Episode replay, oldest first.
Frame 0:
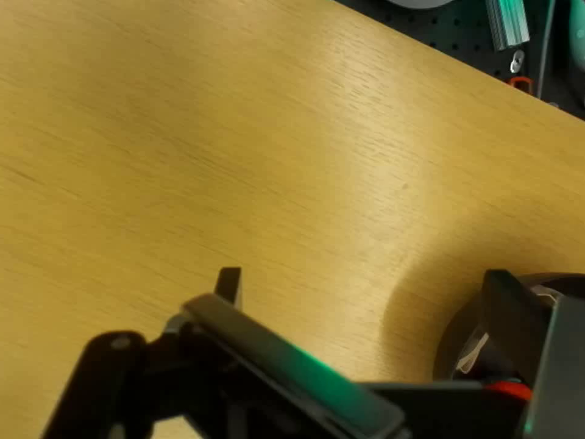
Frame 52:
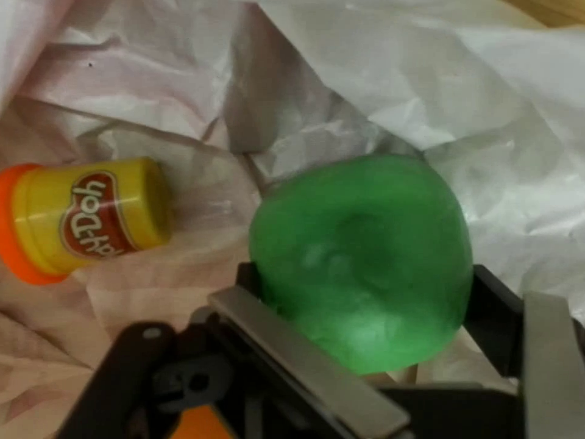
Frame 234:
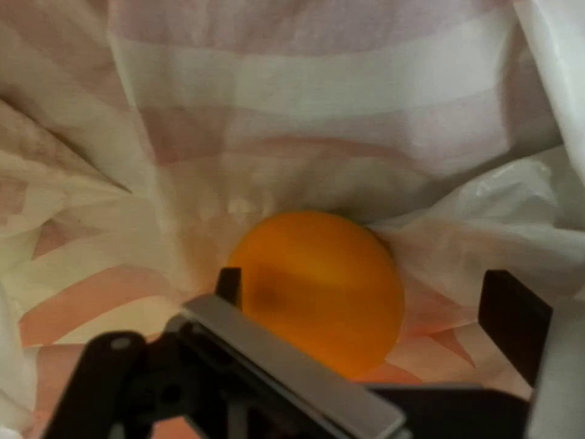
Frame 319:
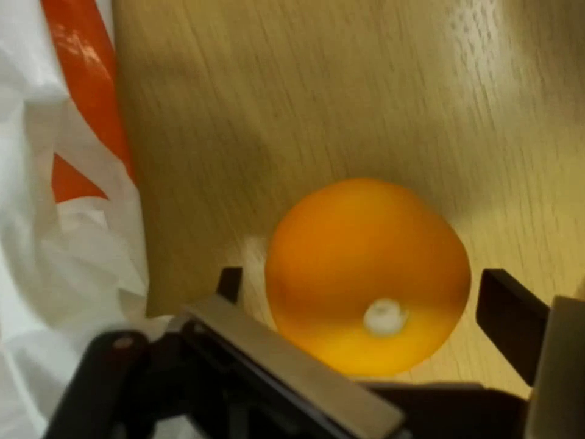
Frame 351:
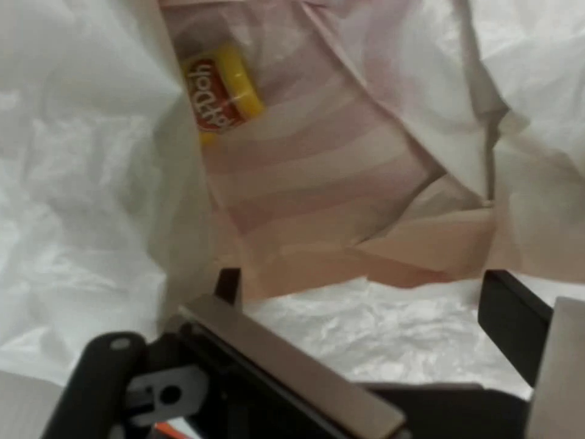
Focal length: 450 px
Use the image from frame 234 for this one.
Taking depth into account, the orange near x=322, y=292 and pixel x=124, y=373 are 81 mm apart.
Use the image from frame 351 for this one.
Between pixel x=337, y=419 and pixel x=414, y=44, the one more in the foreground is pixel x=337, y=419.
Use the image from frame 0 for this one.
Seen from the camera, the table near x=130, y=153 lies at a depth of 320 mm.
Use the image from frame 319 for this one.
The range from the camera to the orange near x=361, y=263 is 140 mm.
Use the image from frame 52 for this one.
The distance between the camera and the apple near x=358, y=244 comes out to 132 mm.
